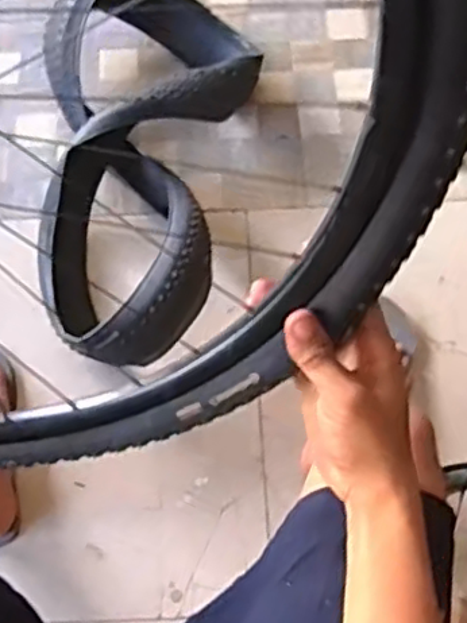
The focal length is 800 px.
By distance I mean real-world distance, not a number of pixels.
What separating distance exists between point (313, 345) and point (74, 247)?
78.4 centimetres

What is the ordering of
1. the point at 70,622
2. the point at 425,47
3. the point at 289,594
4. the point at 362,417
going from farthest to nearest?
the point at 70,622, the point at 289,594, the point at 362,417, the point at 425,47

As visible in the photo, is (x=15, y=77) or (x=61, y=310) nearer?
(x=61, y=310)

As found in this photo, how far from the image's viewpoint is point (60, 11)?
1.23 meters

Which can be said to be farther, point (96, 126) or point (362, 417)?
point (96, 126)

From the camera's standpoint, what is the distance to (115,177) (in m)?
1.24

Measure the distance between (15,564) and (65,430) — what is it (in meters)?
0.54

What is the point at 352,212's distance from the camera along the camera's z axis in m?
0.45

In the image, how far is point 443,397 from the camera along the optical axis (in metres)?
1.15

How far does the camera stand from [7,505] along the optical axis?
1064mm

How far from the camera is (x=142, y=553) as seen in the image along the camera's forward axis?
3.511 feet

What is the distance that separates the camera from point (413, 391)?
3.795 feet

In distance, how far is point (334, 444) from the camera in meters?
0.50

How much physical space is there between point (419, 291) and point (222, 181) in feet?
1.16

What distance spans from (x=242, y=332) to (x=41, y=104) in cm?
98.7

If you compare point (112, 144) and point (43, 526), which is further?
point (112, 144)

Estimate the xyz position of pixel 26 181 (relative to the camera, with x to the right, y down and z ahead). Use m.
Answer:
(-0.329, -0.207, 1.254)

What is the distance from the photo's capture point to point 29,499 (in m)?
1.07

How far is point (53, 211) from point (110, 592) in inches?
22.00

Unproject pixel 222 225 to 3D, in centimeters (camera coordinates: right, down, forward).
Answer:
(-1.9, -13.7, 127.4)

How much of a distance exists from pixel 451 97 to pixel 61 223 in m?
0.89

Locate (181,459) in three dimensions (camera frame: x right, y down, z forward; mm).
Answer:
(-73, 207, 1119)

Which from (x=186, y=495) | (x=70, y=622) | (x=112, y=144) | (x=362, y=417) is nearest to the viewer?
(x=362, y=417)
